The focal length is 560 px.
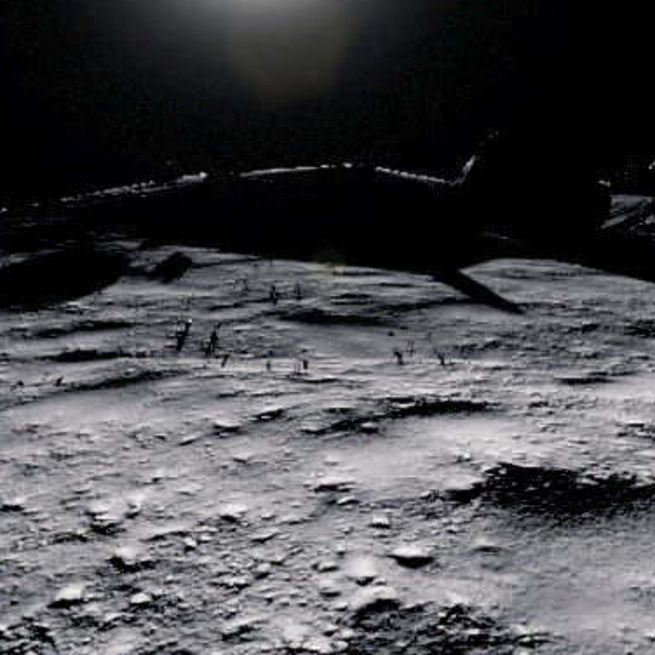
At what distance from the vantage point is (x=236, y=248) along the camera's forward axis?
36.5ft

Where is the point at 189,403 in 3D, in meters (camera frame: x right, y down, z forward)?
(-0.78, 0.44, 3.18)

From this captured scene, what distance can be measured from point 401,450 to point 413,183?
1823cm

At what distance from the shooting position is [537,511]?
1.69 metres

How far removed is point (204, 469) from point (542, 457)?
1.32 m

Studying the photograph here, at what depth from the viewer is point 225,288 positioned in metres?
7.63

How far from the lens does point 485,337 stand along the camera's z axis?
5.21 meters

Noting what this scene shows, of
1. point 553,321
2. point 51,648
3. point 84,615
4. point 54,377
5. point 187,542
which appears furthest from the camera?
point 553,321

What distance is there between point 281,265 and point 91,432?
632cm

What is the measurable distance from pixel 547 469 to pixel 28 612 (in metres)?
1.67

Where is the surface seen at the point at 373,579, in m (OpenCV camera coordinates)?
(0.12, 0.67, 1.43)

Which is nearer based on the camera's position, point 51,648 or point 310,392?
point 51,648

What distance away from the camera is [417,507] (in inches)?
69.4

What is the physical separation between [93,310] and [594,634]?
626cm

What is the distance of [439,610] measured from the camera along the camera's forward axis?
4.30 ft

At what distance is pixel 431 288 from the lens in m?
7.39

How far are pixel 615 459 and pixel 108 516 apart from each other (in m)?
1.86

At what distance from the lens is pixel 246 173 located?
20993 millimetres

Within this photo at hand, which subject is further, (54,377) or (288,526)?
(54,377)

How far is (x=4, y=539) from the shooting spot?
186cm

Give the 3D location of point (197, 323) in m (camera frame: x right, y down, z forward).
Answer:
(-1.32, -0.02, 5.78)

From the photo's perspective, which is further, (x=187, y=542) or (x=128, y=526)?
(x=128, y=526)

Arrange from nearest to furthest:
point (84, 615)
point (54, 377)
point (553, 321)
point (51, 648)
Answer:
1. point (51, 648)
2. point (84, 615)
3. point (54, 377)
4. point (553, 321)
